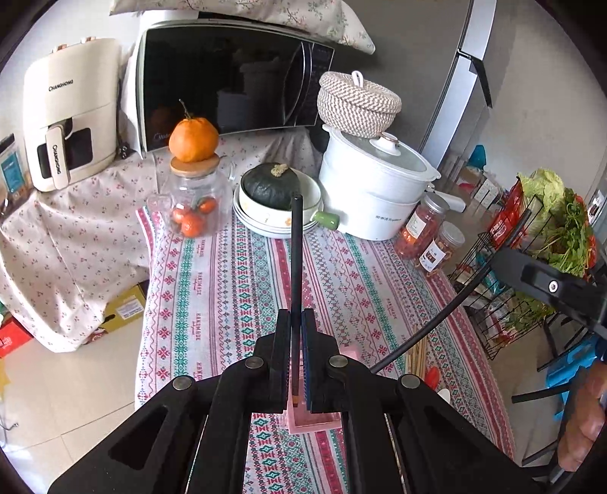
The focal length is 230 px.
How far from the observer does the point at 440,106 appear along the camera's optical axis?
44.3 cm

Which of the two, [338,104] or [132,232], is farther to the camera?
[132,232]

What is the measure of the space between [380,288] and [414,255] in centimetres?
12.7

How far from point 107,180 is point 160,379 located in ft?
1.305

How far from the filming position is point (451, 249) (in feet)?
1.242

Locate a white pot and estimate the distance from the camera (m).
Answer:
[376, 186], 0.373 m

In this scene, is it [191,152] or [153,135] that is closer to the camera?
[191,152]

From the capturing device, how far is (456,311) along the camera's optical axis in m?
0.397

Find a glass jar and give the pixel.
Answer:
[194,205]

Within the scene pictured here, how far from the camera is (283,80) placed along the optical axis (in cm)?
42.8

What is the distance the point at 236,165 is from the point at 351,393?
59.5 centimetres

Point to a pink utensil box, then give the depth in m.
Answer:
(315, 420), 0.167 m

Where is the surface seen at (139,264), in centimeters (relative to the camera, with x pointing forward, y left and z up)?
(52.0, 42.0, -2.1)

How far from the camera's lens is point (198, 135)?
29.0cm

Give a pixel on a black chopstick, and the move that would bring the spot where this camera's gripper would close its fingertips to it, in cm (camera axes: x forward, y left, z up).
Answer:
[297,258], offset (1.5, -0.1, 3.3)

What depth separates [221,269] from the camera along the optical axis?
1.166 feet

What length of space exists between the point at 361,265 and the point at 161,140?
45.2 cm

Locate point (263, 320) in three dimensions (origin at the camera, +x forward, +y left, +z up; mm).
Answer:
(319, 47, -91)

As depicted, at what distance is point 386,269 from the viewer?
436mm

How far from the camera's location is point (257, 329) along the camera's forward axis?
1.011 feet

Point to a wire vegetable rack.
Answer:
(531,247)

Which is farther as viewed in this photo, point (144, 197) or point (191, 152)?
point (144, 197)
